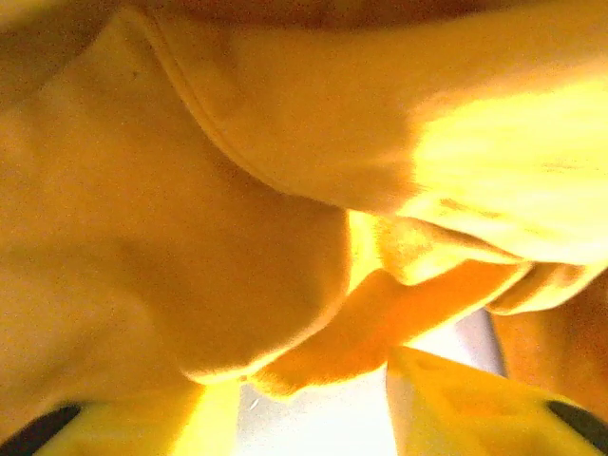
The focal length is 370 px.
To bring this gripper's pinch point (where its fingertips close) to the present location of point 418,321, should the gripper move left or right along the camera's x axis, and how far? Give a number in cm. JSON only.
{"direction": "right", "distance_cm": 3.1}

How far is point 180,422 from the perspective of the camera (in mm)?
60

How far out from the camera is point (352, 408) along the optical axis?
4.46 inches

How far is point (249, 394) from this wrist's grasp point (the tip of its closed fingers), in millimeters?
22

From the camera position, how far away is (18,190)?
7.8 cm

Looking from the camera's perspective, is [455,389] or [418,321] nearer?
[455,389]

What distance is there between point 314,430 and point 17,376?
7.5cm

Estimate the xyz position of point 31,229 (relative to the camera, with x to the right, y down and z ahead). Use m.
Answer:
(-0.058, 0.000, 0.078)

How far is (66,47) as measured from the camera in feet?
0.266

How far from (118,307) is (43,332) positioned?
0.015 m

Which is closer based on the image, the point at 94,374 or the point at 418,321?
the point at 94,374

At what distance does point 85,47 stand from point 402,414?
10.3 cm

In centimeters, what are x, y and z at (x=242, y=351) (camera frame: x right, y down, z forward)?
(-1.3, 2.5, 7.6)

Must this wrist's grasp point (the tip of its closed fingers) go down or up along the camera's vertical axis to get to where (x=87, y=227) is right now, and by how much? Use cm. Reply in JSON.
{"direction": "up", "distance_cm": 3.5}

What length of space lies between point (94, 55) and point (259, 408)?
0.315 ft

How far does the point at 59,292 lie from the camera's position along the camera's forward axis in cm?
7.7

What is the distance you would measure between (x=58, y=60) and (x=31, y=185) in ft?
0.092

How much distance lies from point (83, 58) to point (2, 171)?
0.029 meters

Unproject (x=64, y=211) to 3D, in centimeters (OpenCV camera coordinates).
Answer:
(-5.2, -0.3, 7.9)

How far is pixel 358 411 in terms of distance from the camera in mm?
114

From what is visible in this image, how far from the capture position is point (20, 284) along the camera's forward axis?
3.03 inches

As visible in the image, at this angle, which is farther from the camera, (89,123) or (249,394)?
(249,394)

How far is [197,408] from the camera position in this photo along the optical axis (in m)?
0.065

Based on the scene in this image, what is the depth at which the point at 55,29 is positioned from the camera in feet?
0.263

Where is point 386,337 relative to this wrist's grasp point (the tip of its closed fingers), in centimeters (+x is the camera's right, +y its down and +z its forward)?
(2.1, -0.4, 1.2)
